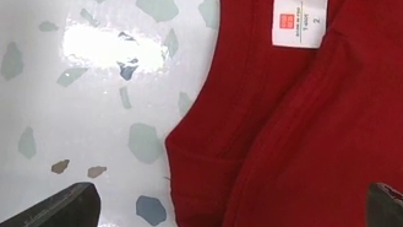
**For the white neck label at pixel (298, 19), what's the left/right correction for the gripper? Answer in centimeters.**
Just about 2.9cm right.

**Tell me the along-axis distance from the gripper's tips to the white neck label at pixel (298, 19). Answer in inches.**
4.2in.

